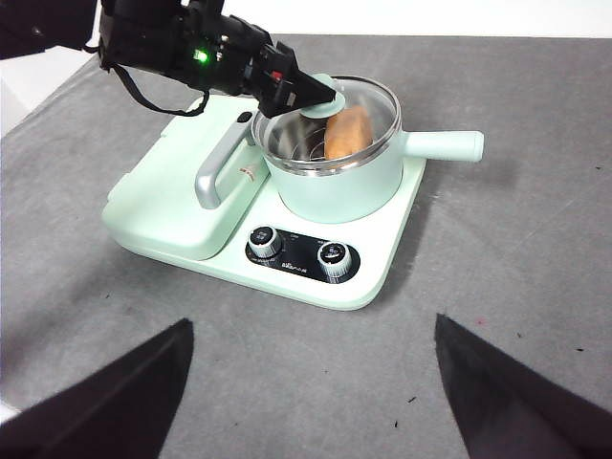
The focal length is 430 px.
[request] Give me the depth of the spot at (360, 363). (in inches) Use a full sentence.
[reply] The spot at (360, 363) appears at a camera distance of 17.2 inches.
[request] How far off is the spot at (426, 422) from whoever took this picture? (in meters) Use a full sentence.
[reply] The spot at (426, 422) sits 0.393 meters from the camera.
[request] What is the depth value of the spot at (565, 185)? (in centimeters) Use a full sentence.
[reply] The spot at (565, 185) is at a depth of 52.2 centimeters.
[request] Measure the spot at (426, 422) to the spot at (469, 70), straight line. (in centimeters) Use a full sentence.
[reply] The spot at (426, 422) and the spot at (469, 70) sit about 54.4 centimeters from each other.
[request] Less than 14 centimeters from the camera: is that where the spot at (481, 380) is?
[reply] Yes
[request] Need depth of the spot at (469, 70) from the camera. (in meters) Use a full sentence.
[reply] In this image, the depth of the spot at (469, 70) is roughly 0.693 meters.
